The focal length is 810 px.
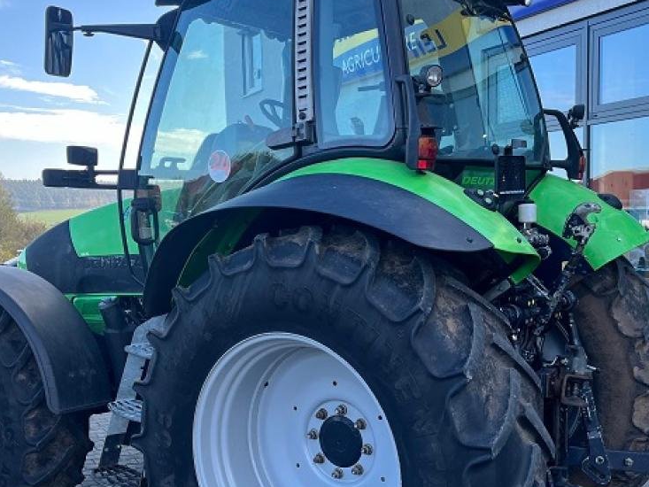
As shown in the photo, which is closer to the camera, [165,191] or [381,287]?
[381,287]

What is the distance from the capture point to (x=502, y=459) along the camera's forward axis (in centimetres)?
232

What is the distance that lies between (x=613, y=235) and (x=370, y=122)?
126cm

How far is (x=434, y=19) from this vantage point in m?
3.33

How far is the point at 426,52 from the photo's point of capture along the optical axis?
10.7ft

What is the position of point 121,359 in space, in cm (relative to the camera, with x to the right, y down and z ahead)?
(-101, 57, 396)

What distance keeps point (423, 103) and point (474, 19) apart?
0.90 meters

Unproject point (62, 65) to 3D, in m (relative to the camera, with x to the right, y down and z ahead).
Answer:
(-1.25, -0.85, 3.88)

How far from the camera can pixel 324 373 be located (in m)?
2.94

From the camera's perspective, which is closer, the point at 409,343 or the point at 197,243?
the point at 409,343

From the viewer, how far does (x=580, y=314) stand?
3755mm

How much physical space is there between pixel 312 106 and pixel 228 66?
726mm

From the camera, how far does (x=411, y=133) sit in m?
2.79

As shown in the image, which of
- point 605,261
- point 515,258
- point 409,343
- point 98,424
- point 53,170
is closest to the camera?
point 409,343

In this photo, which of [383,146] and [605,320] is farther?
[605,320]

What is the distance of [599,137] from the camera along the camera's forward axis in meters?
8.18

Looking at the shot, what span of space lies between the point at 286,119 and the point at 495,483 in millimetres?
1726

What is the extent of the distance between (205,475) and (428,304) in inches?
45.5

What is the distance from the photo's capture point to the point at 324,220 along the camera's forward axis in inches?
112

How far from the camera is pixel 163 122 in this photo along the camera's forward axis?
3.91m

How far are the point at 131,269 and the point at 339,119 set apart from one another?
155cm

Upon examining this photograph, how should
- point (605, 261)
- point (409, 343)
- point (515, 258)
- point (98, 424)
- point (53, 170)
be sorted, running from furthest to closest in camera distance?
point (98, 424) → point (53, 170) → point (605, 261) → point (515, 258) → point (409, 343)

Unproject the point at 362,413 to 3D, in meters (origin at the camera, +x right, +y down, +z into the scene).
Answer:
(0.14, 0.61, 2.85)
